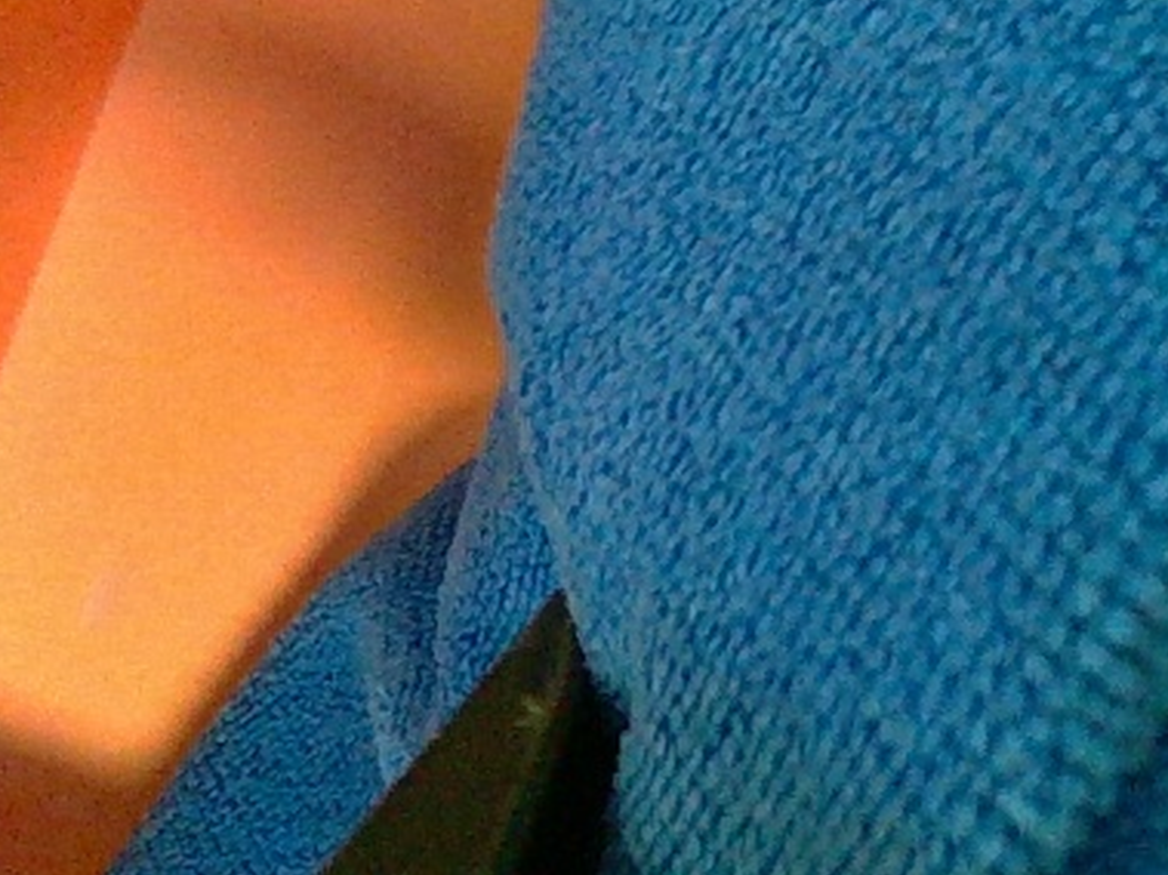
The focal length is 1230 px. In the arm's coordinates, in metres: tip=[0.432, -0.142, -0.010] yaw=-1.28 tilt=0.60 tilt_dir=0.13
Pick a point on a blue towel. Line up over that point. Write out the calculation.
Blue towel: pixel (1009, 303)
Where the gripper would land: (766, 625)
Error right in the picture ~ 0.005 m
Error up in the picture ~ 0.023 m
Picture right, in the arm's axes = (cos(yaw), sin(yaw)) = (cos(-1.28), sin(-1.28)) = (0.287, -0.958)
Picture up, in the arm's axes = (-sin(yaw), cos(yaw)) = (0.958, 0.287)
Move = error right * picture right + error up * picture up = 0.005 * (0.287, -0.958) + 0.023 * (0.958, 0.287) = (0.023, 0.002) m
Target = tip + move = (0.432, -0.142) + (0.023, 0.002) = (0.455, -0.140) m
Distance to move = sqrt(0.023**2 + 0.002**2) = 0.023 m
Lined up to begin with (within 0.02 m)? 0.023 >= 0.02, so no
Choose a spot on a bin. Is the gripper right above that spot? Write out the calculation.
Bin: pixel (57, 211)
Where the gripper would land: (766, 625)
Error right in the picture ~ -0.088 m
Error up in the picture ~ 0.045 m
Picture right, in the arm's axes = (cos(yaw), sin(yaw)) = (cos(-1.28), sin(-1.28)) = (0.287, -0.958)
Picture up, in the arm's axes = (-sin(yaw), cos(yaw)) = (0.958, 0.287)
Move = error right * picture right + error up * picture up = -0.088 * (0.287, -0.958) + 0.045 * (0.958, 0.287) = (0.018, 0.097) m
Target = tip + move = (0.432, -0.142) + (0.018, 0.097) = (0.450, -0.045) m
Distance to move = sqrt(0.018**2 + 0.097**2) = 0.099 m
Lined up (within 0.02 m)? 0.099 >= 0.02, so no
